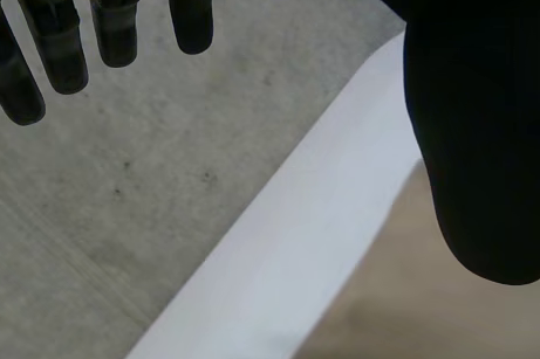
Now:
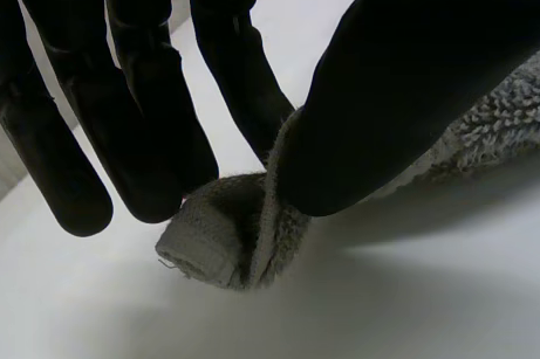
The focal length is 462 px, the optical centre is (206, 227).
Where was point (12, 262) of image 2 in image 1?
out of view
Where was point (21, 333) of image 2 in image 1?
out of view
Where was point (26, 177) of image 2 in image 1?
[158, 317]
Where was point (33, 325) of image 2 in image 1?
out of view
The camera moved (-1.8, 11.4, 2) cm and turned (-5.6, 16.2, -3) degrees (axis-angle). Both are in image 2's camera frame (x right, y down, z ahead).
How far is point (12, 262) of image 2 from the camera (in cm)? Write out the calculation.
Match in image 1: out of view, so can't triangulate
Estimated depth ≈ 31.8 cm
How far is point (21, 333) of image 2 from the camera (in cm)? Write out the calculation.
Match in image 1: out of view, so can't triangulate
Estimated depth ≈ 23.0 cm
